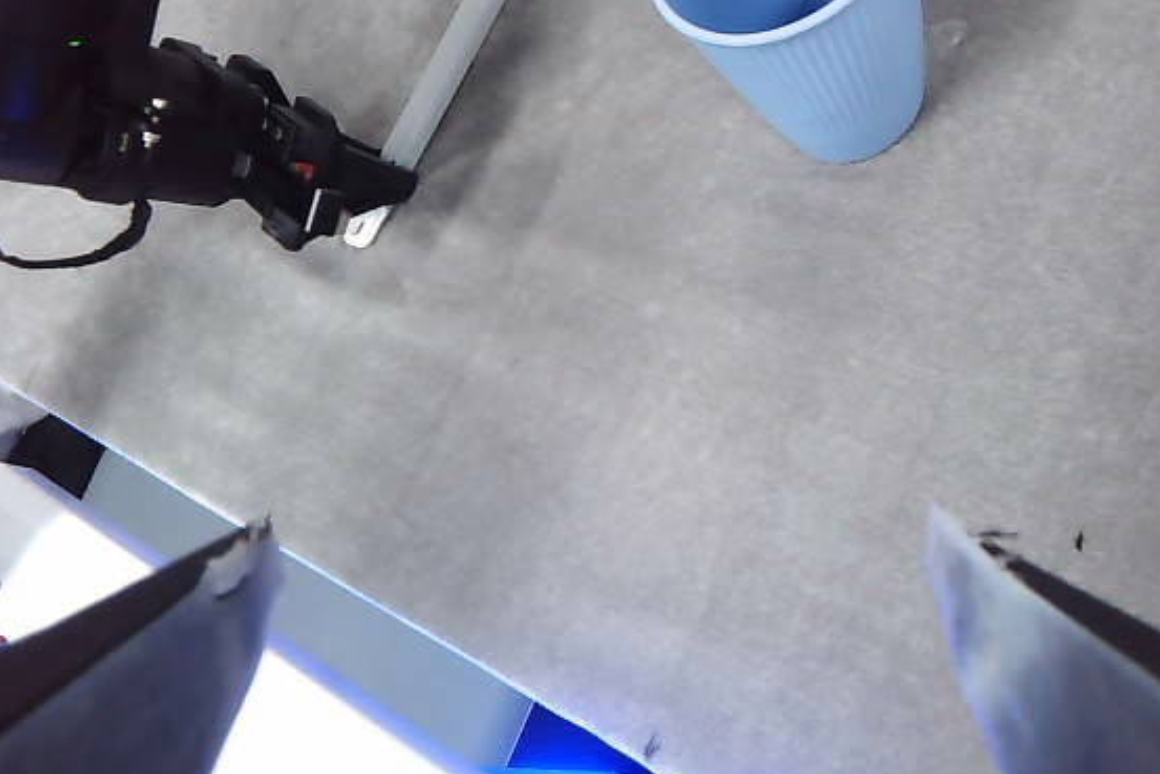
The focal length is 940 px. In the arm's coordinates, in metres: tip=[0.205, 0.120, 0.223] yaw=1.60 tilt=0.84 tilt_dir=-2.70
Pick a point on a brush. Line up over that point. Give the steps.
Brush: pixel (452, 63)
Going straight down, the gripper lands at: (873, 665)
Offset right in the picture ≈ -0.171 m
Offset up in the picture ≈ 0.282 m
Picture right, in the arm's axes = (cos(yaw), sin(yaw)) = (cos(1.60), sin(1.60)) = (-0.029, 1.000)
Picture up, in the arm's axes = (-sin(yaw), cos(yaw)) = (-1.000, -0.029)
Move = offset right · picture right + offset up · picture up = -0.171 · (-0.029, 1.000) + 0.282 · (-1.000, -0.029) = (-0.277, -0.179) m
New position = tip + move = (0.205, 0.120) + (-0.277, -0.179) = (-0.072, -0.059) m
Distance to move = √((-0.277)² + (-0.179)²) = 0.330 m
Lined up before moving (within 0.02 m)? 0.330 ≥ 0.02, so no
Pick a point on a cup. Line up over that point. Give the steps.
Cup: pixel (798, 1)
Going straight down, the gripper lands at: (873, 665)
Offset right in the picture ≈ 0.002 m
Offset up in the picture ≈ 0.239 m
Picture right, in the arm's axes = (cos(yaw), sin(yaw)) = (cos(1.60), sin(1.60)) = (-0.029, 1.000)
Picture up, in the arm's axes = (-sin(yaw), cos(yaw)) = (-1.000, -0.029)
Move = offset right · picture right + offset up · picture up = 0.002 · (-0.029, 1.000) + 0.239 · (-1.000, -0.029) = (-0.239, -0.005) m
New position = tip + move = (0.205, 0.120) + (-0.239, -0.005) = (-0.034, 0.115) m
Distance to move = √((-0.239)² + (-0.005)²) = 0.239 m
Lined up before moving (within 0.02 m)? 0.239 ≥ 0.02, so no
